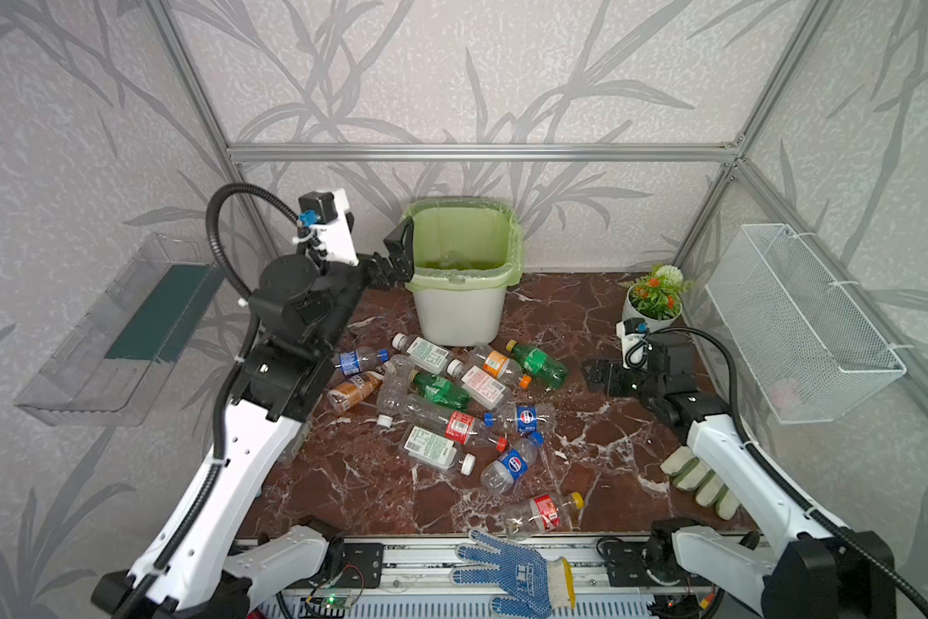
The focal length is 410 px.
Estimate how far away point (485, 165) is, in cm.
102.8
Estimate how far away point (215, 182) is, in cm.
96.5
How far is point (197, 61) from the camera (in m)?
0.829
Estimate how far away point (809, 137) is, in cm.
81.0
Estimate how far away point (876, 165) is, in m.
0.682
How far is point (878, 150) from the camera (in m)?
0.678
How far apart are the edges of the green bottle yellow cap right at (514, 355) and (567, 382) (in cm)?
13.8
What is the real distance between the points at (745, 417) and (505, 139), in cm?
86.6
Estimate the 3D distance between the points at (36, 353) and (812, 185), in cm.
131.8
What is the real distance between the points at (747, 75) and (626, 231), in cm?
43.6
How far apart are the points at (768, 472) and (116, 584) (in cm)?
67.7
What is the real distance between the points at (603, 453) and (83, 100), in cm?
111.7
